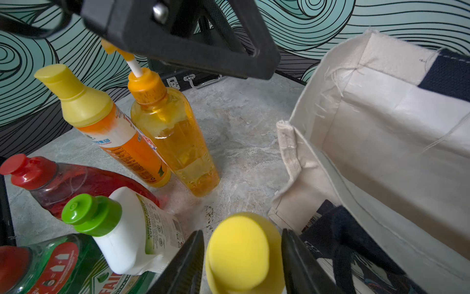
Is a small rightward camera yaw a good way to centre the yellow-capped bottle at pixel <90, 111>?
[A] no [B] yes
A
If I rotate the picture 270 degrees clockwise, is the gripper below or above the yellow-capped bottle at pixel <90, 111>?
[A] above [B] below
A
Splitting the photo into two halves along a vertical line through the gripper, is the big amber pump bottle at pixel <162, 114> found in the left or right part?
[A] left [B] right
A
